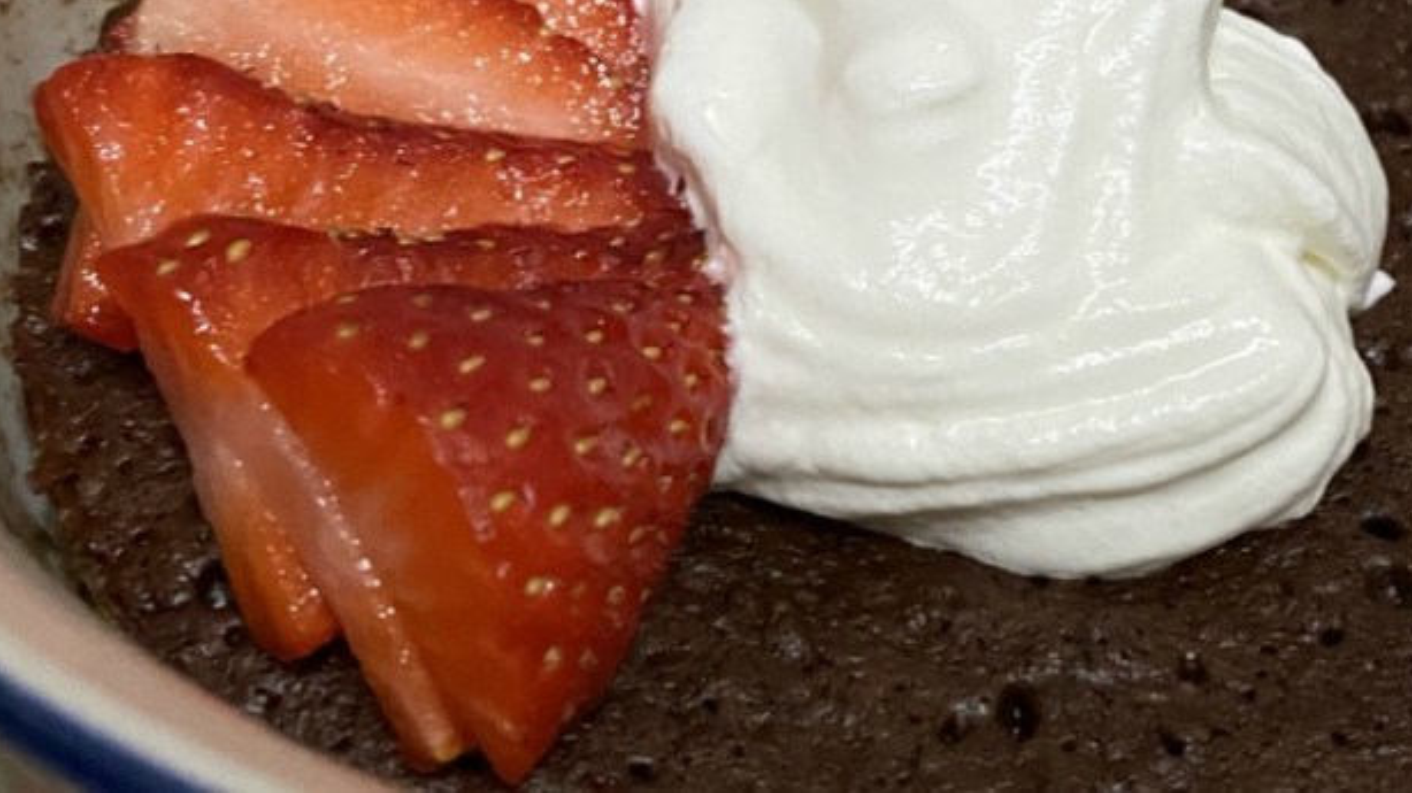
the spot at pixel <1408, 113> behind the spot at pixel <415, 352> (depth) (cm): 4.4
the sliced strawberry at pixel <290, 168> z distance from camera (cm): 15.4
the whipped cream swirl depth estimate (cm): 15.4
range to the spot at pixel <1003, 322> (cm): 15.2
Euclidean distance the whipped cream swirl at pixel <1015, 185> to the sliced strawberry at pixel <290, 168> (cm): 3.5
